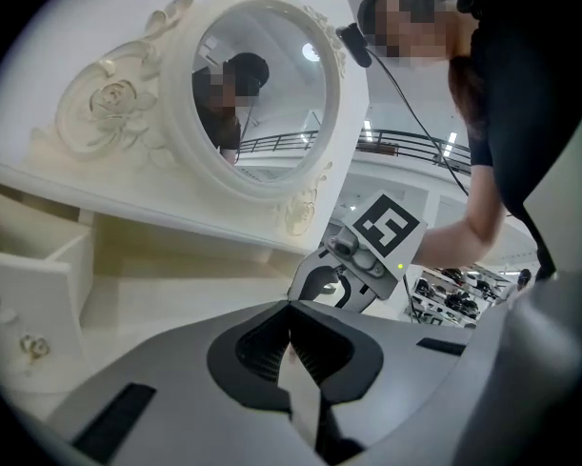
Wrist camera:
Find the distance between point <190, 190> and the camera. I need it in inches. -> Approx. 8.3 inches
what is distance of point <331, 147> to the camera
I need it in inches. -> Approx. 18.7 inches
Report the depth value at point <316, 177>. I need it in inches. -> Approx. 18.5 inches
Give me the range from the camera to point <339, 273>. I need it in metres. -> Approx. 0.172 metres
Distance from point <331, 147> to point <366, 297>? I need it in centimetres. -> Approx. 51.3 centimetres
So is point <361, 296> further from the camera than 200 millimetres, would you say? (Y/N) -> N
